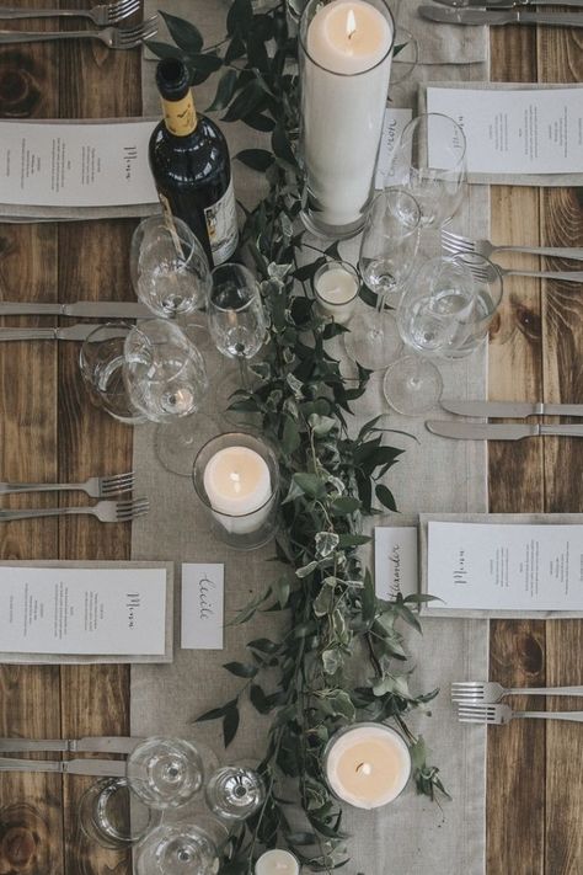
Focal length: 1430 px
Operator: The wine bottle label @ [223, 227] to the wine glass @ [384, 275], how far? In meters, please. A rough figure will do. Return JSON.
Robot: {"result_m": 0.2}
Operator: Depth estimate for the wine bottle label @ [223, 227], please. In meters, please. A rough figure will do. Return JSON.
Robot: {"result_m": 1.4}
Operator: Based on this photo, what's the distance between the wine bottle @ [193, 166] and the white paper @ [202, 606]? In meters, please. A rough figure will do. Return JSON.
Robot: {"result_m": 0.5}
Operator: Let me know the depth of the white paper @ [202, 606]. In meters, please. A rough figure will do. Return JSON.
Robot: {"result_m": 1.5}
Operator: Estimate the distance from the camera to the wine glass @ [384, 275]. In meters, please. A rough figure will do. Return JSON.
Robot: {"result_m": 1.5}
